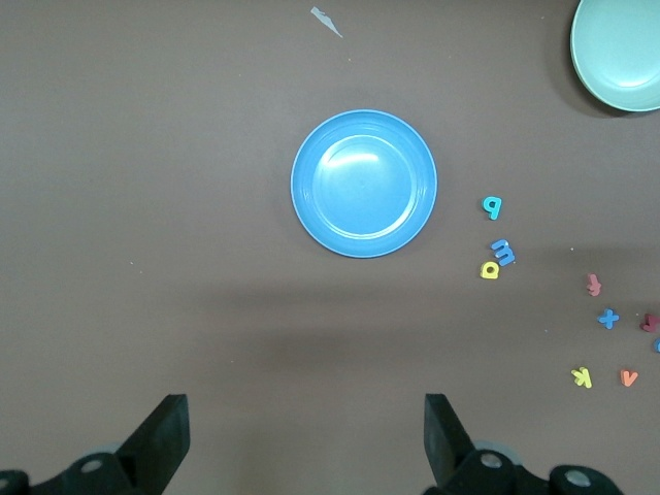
Could you estimate how far the blue plate at pixel (363,183) is from the camera? Answer: From where the picture was taken, the blue plate at pixel (363,183) is about 554 mm away.
What is the distance between the camera and the spot at (188,65)? Answer: The spot at (188,65) has a depth from the camera of 532 mm.
If I'm looking through this camera, how far away is the spot at (221,326)? Answer: The camera's distance to the spot at (221,326) comes out to 582 mm.
the depth at the spot at (358,79)? Answer: The camera sees the spot at (358,79) at a depth of 542 mm.
Is the spot at (376,221) more than 300 mm from where the picture was taken? Answer: Yes.
